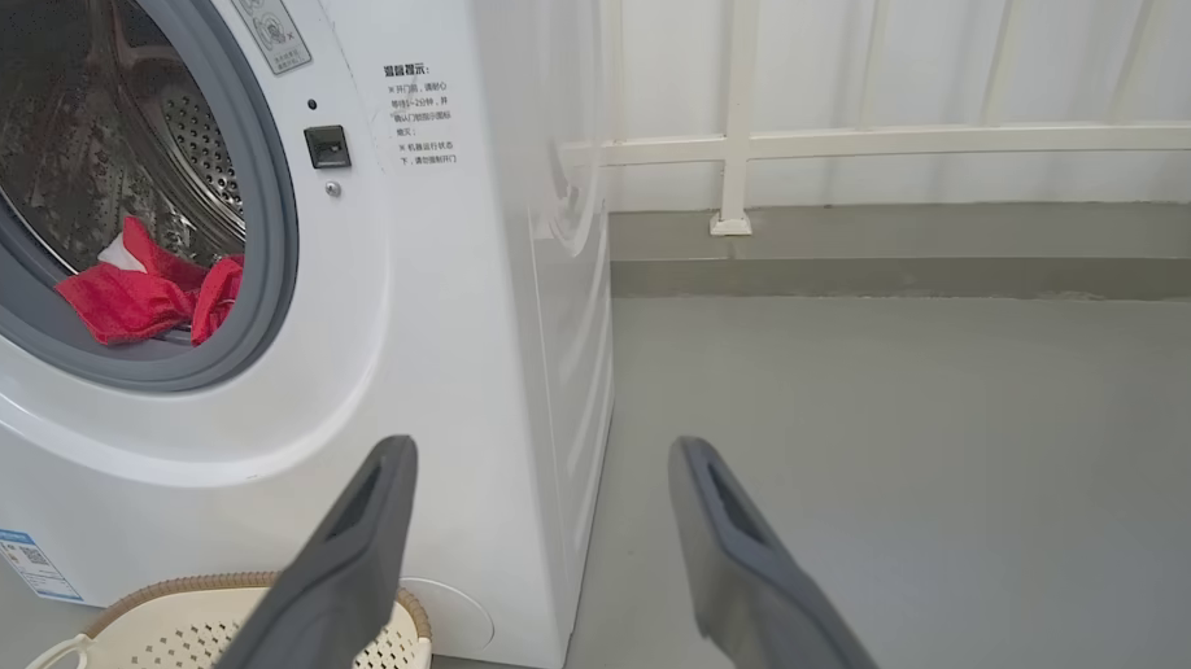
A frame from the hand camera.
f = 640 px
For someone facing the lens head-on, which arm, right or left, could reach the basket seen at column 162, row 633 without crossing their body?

right

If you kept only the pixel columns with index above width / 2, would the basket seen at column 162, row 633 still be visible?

no

